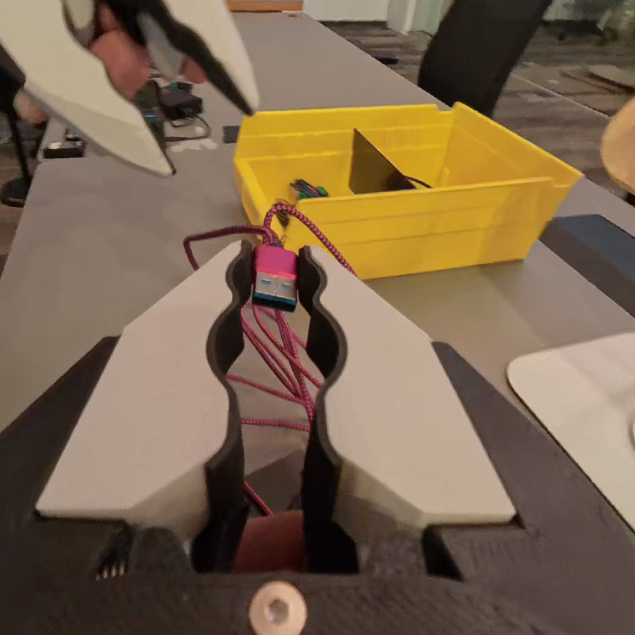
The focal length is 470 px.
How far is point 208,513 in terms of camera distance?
0.07 m

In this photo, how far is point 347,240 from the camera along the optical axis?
0.42 meters

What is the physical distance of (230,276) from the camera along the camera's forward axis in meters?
0.11

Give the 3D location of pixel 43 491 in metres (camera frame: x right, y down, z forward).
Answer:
(-0.039, 0.024, 0.064)

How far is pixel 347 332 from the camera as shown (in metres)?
0.10

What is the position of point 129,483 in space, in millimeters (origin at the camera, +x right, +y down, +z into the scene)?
(-27, 24, 66)

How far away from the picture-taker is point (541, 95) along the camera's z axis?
133.73 inches

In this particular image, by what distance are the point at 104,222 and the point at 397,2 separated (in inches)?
213.30

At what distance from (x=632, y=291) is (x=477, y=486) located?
0.52 m

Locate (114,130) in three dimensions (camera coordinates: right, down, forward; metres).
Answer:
(-0.073, -0.067, 0.156)

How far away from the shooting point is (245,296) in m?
0.13

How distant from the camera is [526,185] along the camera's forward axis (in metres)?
0.43

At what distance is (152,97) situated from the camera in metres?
0.79

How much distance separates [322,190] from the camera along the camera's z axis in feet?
1.80
